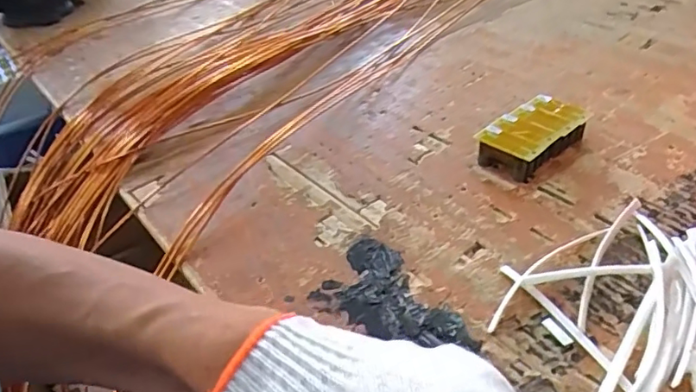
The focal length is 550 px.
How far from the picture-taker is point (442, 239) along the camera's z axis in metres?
0.533

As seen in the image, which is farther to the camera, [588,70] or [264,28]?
[264,28]

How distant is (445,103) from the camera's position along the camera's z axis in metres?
0.749

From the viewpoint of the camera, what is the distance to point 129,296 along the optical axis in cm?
24.4

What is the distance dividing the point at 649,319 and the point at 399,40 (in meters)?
0.646

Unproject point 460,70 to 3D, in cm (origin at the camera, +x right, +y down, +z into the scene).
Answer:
(16.9, -18.9, 82.1)

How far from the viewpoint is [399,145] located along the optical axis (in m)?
0.673

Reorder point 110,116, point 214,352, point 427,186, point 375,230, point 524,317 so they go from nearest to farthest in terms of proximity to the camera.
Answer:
point 214,352
point 524,317
point 375,230
point 427,186
point 110,116

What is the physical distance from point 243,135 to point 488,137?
11.85 inches

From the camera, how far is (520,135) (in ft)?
2.015

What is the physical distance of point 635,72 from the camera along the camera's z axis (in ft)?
2.557

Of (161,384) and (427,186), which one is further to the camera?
(427,186)

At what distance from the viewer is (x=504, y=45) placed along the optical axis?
888 millimetres

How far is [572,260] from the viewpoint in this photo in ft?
1.640

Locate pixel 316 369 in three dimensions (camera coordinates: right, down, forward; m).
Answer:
(-0.011, 0.063, 0.197)

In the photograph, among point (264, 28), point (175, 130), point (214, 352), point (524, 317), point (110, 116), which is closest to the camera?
point (214, 352)

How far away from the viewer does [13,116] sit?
173.8 centimetres

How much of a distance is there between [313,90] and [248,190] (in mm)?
219

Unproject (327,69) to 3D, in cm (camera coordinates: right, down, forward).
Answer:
(-3.1, -19.5, 84.0)

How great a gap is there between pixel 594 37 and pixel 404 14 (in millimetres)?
332

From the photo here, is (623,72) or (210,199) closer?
(210,199)

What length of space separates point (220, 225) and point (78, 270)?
0.328 m

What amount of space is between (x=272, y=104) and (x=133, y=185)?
0.216 m
